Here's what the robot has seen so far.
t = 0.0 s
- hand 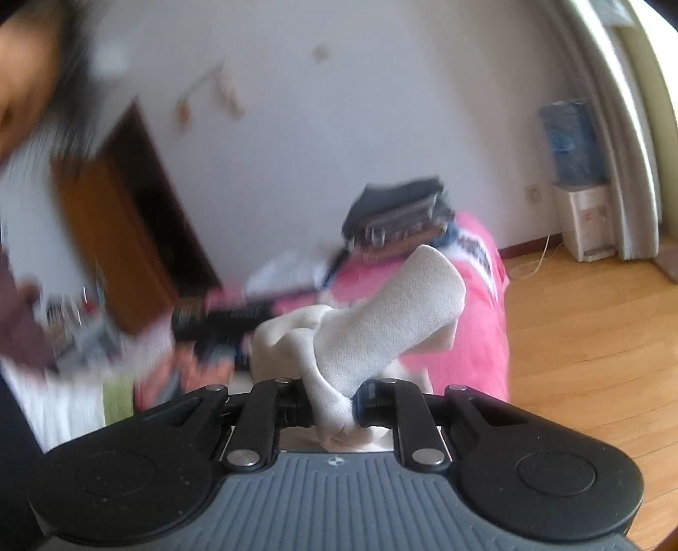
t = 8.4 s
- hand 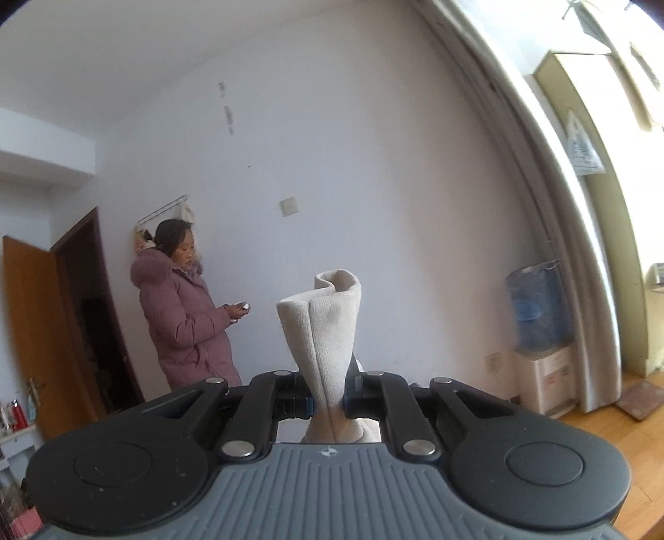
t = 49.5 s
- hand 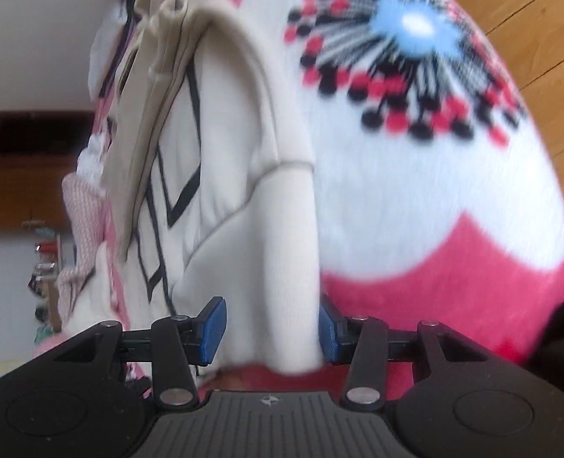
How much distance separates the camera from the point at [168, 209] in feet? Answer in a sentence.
Along the camera's viewing axis, the point at [168, 209] is 1.0 ft out.

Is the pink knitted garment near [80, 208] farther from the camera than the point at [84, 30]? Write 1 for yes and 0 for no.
0

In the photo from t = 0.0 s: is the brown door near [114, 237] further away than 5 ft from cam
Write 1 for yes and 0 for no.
1

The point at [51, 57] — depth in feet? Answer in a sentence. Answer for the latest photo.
Relative to the camera, the point at [51, 57] sits at a depth of 4.3 ft.

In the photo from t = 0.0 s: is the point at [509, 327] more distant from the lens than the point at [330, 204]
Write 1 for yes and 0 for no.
0

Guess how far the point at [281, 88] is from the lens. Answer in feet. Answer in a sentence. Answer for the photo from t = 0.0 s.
The distance between the lens and the point at [281, 88] is 5.0 ft.

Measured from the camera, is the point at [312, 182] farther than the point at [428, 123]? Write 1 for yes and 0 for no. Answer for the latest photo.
1

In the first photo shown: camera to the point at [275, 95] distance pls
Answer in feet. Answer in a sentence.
Along the camera's viewing axis, the point at [275, 95] is 5.0 ft out.

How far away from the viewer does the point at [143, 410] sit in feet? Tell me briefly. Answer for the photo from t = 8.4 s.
The depth of the point at [143, 410] is 0.2 ft.

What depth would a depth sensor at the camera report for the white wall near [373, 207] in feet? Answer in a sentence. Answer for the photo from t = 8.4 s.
The photo places the white wall near [373, 207] at a depth of 4.9 ft.

